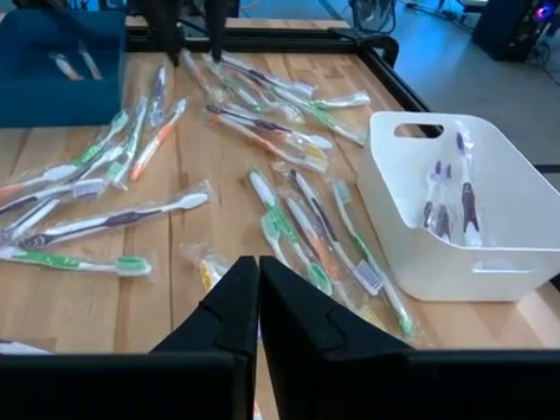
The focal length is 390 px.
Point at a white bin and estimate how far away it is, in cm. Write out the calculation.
Position in the image: (542, 232)
Edge pixels: (371, 127), (531, 292)
Size in pixels = sqrt((531 - 371)**2 + (292 - 127)**2) = 230 px
Actual size ~ 21.0 cm
Distance = focal length * actual size / size in pixels = 390 * 21.0 / 230 = 35.6 cm
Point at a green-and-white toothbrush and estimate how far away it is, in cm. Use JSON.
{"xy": [129, 265], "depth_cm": 33.8}
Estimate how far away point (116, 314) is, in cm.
31.2
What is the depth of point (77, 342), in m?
0.293
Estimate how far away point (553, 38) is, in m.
2.876
